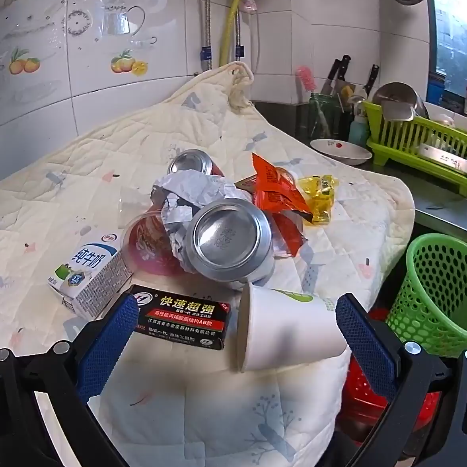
Q: Suppose two grippers wait at opposite side edges of the image. Which one, right or left, has the longer reach to the yellow wrapper at 321,194?
A: left
Q: To blur out the yellow wrapper at 321,194 for privacy, which half of the image can stay sharp, left or right?
A: left
